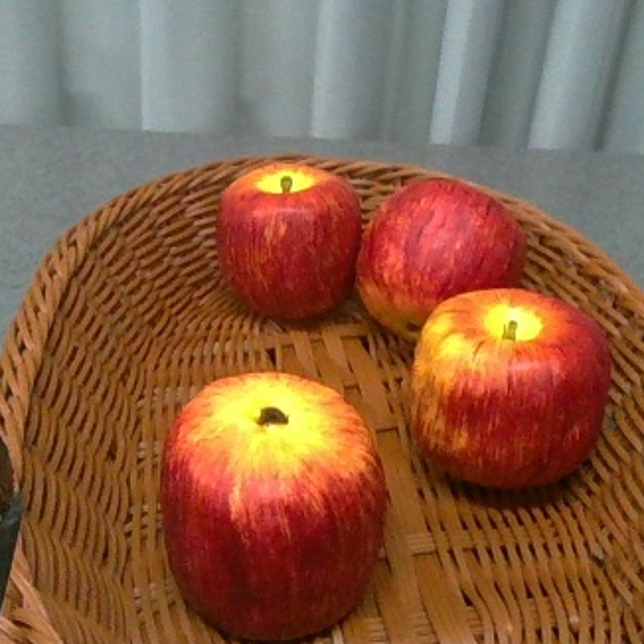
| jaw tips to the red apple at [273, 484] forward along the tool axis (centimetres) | 7.7 |
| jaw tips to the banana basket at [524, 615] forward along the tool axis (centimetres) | 8.2 |
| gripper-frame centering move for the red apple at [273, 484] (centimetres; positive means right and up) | [-0.5, -8.3] |
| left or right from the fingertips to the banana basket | right |
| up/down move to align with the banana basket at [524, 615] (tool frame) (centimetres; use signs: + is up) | -14.3 |
